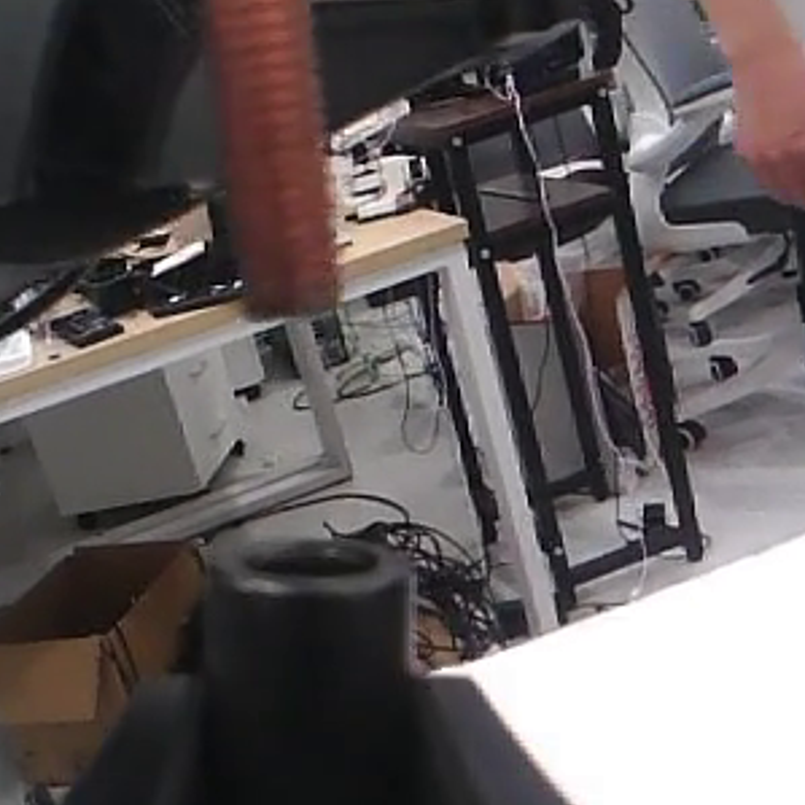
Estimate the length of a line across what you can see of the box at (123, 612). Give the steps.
True size ~ 42.7 cm
Opposite edges: (2, 733), (191, 545)
Apparent size = sqrt((191 - 2)**2 + (733 - 545)**2) = 267 px
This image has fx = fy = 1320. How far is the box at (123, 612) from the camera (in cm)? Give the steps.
Depth = focal length * true size / apparent size = 1320 * 42.7 / 267 = 211.1 cm
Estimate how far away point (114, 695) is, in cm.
201.9
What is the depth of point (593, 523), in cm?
246.4
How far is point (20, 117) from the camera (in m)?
0.142
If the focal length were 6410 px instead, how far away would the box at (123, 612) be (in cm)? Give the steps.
Depth = focal length * true size / apparent size = 6410 * 42.7 / 267 = 1025.1 cm
